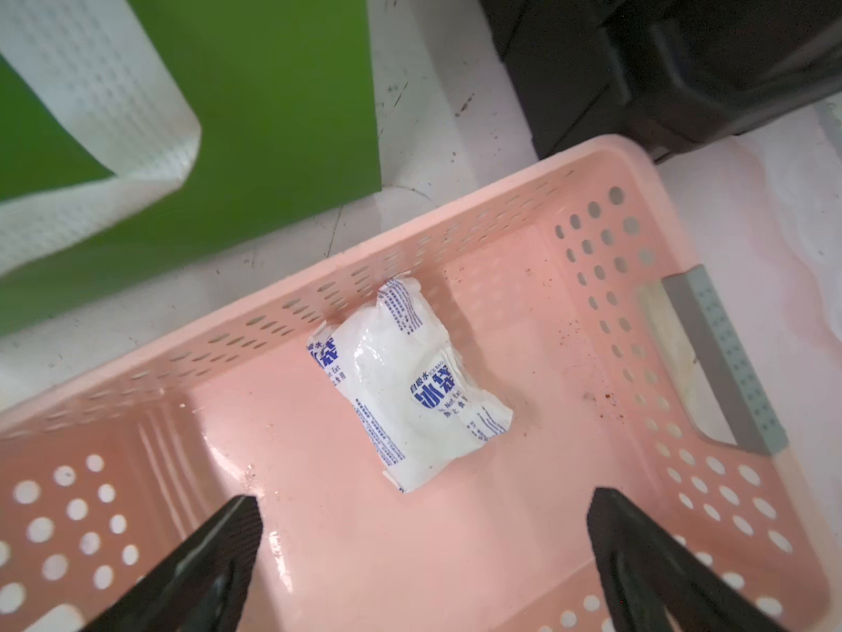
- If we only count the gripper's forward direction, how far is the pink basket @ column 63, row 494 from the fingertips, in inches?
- About 1.5 in.
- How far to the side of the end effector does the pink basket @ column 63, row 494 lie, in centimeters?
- 15.6 cm left.
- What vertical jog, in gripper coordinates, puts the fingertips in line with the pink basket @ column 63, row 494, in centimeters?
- 4.7 cm down.
